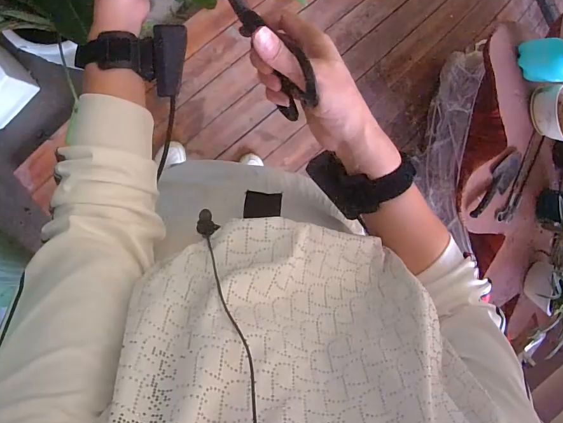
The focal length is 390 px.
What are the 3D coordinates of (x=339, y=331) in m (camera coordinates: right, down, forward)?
(0.047, 0.086, 0.279)

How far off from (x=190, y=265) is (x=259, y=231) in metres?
0.06

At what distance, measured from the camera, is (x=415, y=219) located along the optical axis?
330mm

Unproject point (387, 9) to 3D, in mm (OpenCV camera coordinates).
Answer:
(478, -774, 1386)

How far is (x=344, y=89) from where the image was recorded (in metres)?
0.28

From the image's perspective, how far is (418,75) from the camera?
57.91 inches

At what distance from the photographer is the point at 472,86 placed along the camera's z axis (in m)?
1.28

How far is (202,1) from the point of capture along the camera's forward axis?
0.950ft

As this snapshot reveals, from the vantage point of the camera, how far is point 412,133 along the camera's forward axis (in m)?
1.50

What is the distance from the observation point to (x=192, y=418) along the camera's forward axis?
17.3cm

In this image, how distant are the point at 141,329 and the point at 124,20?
0.866 ft

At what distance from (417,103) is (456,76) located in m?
0.21

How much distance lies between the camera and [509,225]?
1.18 m

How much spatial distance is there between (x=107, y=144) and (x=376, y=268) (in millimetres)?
252

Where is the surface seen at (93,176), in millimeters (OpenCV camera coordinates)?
(-145, -28, 278)

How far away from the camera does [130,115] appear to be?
0.30 meters
